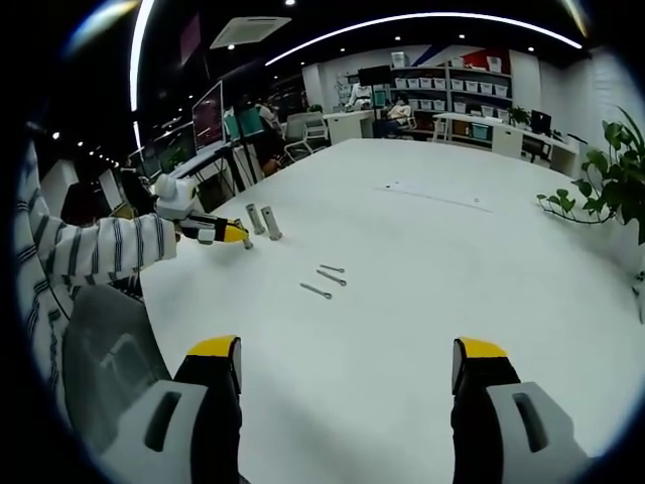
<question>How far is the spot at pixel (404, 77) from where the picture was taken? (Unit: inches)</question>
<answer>~144.9 in</answer>
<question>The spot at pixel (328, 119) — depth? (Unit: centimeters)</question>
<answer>~307.0 cm</answer>
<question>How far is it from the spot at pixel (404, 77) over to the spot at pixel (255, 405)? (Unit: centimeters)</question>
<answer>~574.0 cm</answer>
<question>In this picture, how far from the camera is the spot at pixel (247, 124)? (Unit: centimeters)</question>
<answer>~158.6 cm</answer>
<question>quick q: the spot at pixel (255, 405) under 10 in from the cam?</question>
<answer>yes</answer>
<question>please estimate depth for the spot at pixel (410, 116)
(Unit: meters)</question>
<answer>~3.539 m</answer>
